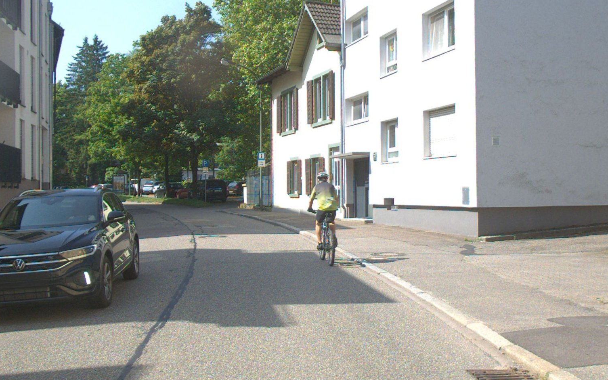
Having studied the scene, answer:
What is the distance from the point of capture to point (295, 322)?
24.2ft

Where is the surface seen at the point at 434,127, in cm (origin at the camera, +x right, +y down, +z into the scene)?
(392, -178, 1948)

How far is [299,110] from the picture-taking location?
101 feet

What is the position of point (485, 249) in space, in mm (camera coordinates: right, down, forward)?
(4166, 1306, 14949)

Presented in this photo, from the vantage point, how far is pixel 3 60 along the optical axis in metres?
25.0

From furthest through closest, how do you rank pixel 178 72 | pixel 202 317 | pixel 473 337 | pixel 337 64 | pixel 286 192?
1. pixel 178 72
2. pixel 286 192
3. pixel 337 64
4. pixel 202 317
5. pixel 473 337

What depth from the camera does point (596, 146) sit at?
60.0 ft

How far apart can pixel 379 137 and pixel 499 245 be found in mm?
7719

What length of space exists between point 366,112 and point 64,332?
60.5 ft

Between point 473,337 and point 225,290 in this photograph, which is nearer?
point 473,337

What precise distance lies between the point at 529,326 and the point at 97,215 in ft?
22.7

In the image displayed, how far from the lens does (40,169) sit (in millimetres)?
29133

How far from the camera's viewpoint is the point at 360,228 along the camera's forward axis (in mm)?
20739

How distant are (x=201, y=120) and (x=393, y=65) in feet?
79.1

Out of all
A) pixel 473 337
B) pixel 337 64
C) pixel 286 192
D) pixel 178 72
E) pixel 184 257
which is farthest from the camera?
pixel 178 72

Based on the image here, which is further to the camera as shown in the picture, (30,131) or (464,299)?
(30,131)

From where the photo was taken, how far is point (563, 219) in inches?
711

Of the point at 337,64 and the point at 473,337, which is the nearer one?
the point at 473,337

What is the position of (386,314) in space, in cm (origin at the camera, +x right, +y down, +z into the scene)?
(98, 142, 781)

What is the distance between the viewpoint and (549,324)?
6793 mm

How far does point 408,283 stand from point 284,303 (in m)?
2.60

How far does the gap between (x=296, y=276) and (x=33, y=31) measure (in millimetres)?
22489

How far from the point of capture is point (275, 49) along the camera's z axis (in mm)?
41365
